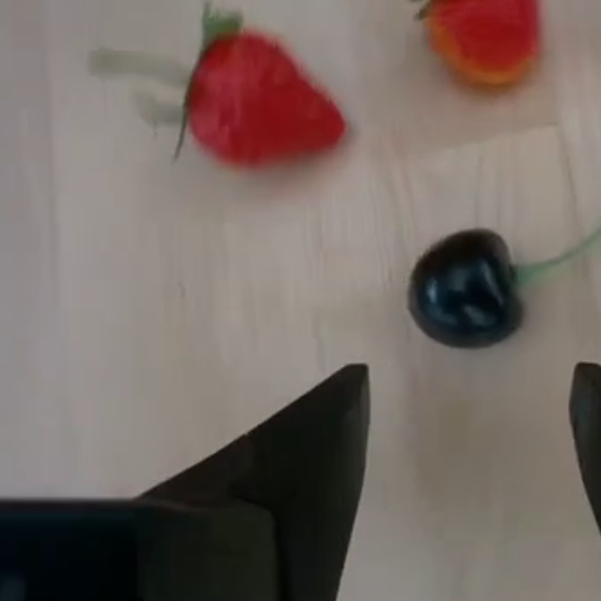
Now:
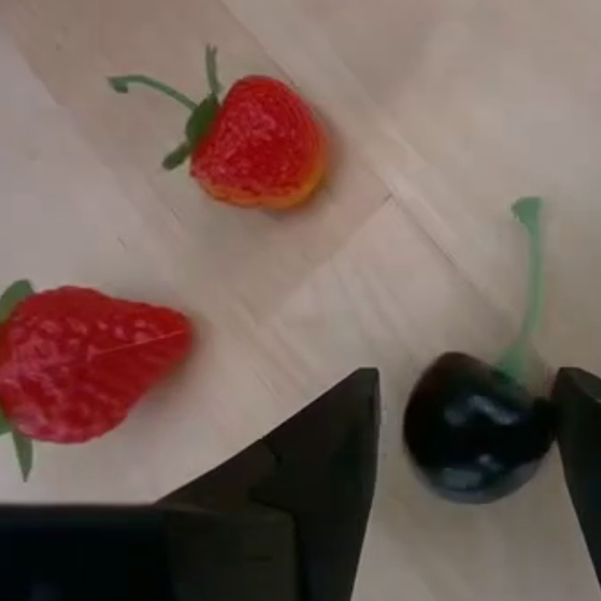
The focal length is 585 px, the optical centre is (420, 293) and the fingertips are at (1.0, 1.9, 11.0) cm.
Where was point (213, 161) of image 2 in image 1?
[451, 12]
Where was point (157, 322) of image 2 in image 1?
[328, 110]
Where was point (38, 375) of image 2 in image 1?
[233, 91]
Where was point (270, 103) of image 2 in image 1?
out of view
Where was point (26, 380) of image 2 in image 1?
[222, 90]
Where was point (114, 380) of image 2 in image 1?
[276, 130]
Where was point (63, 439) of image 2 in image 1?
[219, 151]
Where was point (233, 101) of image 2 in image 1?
out of view
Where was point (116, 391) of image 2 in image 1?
[271, 139]
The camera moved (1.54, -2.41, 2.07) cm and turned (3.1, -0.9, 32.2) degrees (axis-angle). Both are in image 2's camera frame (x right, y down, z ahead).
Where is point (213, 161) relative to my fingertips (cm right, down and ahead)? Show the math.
Match in image 1: (451, 12)
Lens distortion: small
Corrected for the turn = (451, 12) rotated by (-3.1, 0.9, -32.2) degrees = (317, 72)
Parallax in x = 317 - 213 = 104 px
Pixels from centre = 317 - 420 = -103 px
Depth = (focal length × move right - pixels from centre × move ahead) / parallax = (585 × 1.54 - (-103) × 2.07) / 104 = (900.9 - (-213.21)) / 104 = 1114.11 / 104 = 10.7 cm
Right of the camera = (x - centre x) × depth / focal length = (213 - 420) × 10.7 / 585 = -3.8 cm
Down from the camera = (y - centre y) × depth / focal length = (161 - 293) × 10.7 / 585 = -2.4 cm
Offset = (right, down, depth) - fingertips = (-3.8, -2.4, 10.7) - (1.0, 1.9, 11.0) = (-4.8, -4.3, -0.3) cm
Between the fingers? no
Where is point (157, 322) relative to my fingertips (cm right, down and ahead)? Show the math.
Match in image 1: (328, 110)
Lens distortion: small
Corrected for the turn = (328, 110) rotated by (-3.1, 0.9, -32.2) degrees = (265, 216)
Parallax in x = 265 - 157 = 108 px
Pixels from centre = 265 - 420 = -155 px
Depth = (focal length × move right - pixels from centre × move ahead) / parallax = (585 × 1.54 - (-155) × 2.07) / 108 = (900.9 - (-320.85)) / 108 = 1221.75 / 108 = 11.3 cm
Right of the camera = (x - centre x) × depth / focal length = (157 - 420) × 11.3 / 585 = -5.1 cm
Down from the camera = (y - centre y) × depth / focal length = (322 - 293) × 11.3 / 585 = 0.6 cm
Offset = (right, down, depth) - fingertips = (-5.1, 0.6, 11.3) - (1.0, 1.9, 11.0) = (-6.1, -1.3, 0.3) cm
Between the fingers? no
